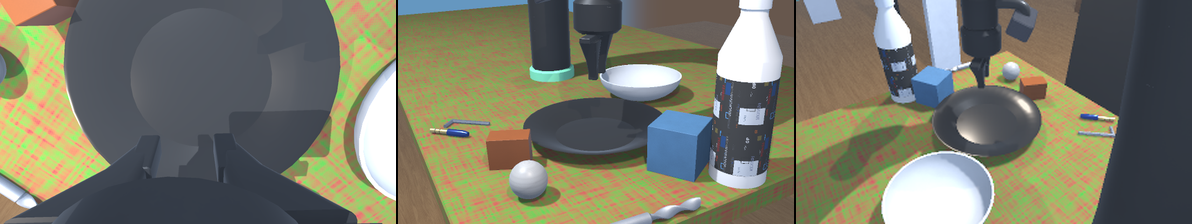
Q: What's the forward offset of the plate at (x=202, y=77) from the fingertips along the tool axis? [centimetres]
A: 8.4
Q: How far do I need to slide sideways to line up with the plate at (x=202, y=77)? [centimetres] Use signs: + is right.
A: 0.9
